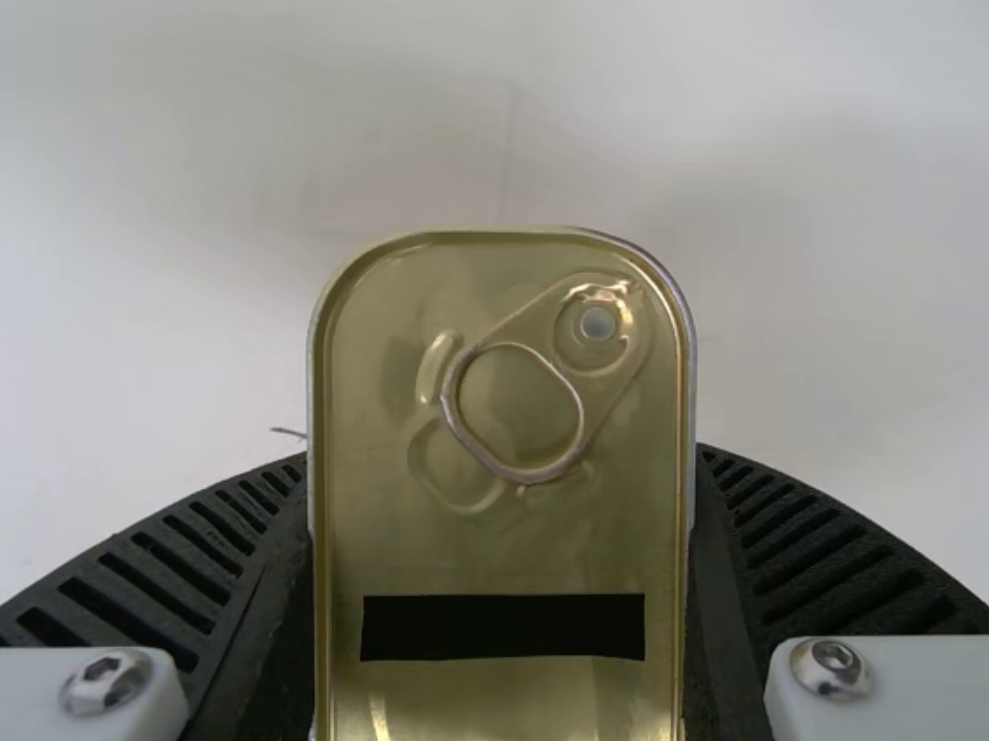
how far away is the gold tin from the camera in this shot
=> Approx. 0.096 metres.
Need to know how long the black strip at <416, 628> is before moving on.
=> Approx. 0.039 metres.
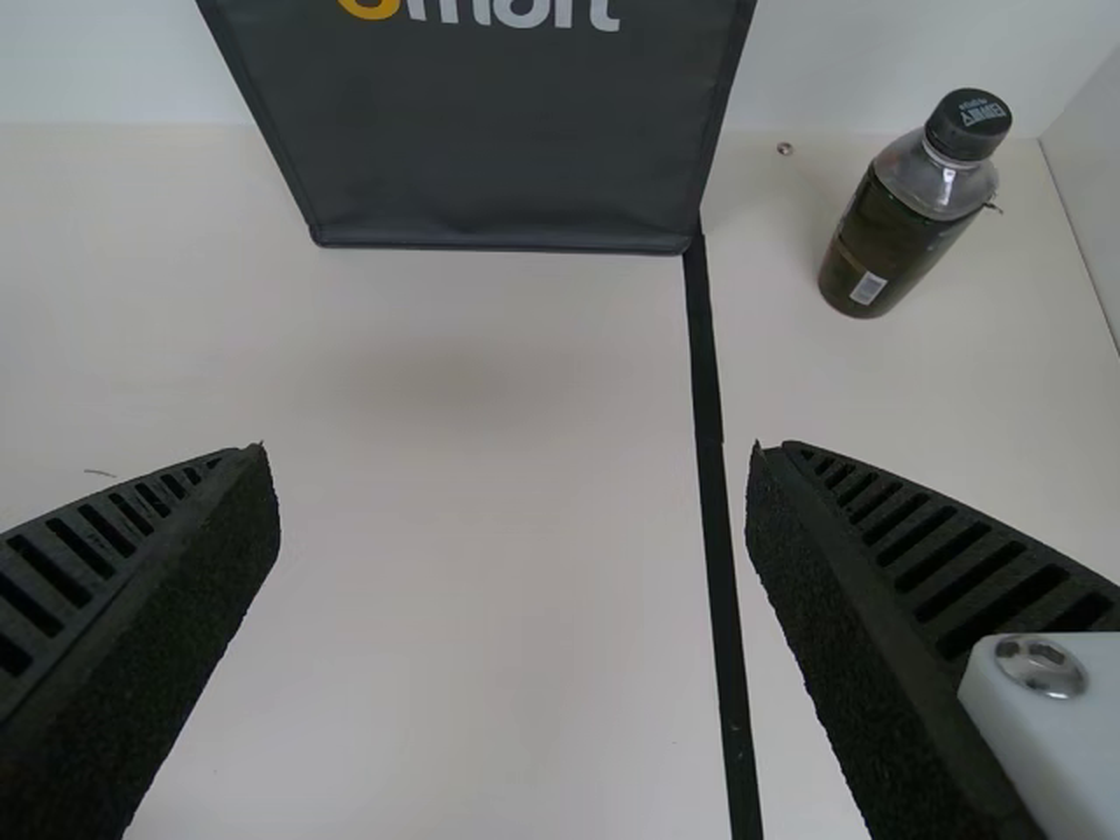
how far away is the black strip at <697, 296> from the camera in this shot
=> Approx. 0.521 metres.
Need to know how long the bottle is before moving on.
=> Approx. 0.165 metres.
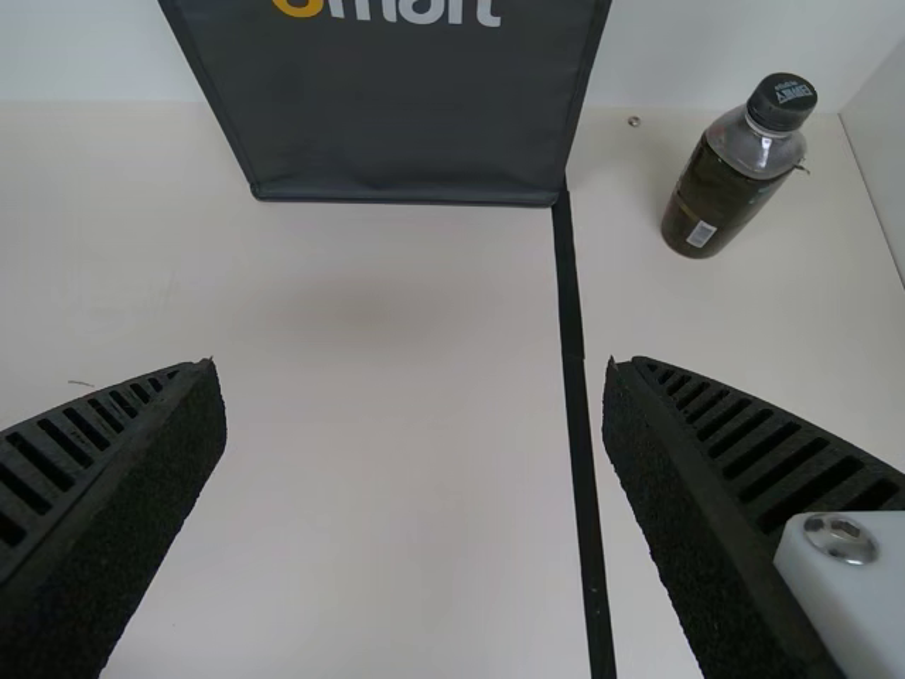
how far away is the black strip at <601, 651> from the camera in this shot
=> Approx. 0.376 metres.
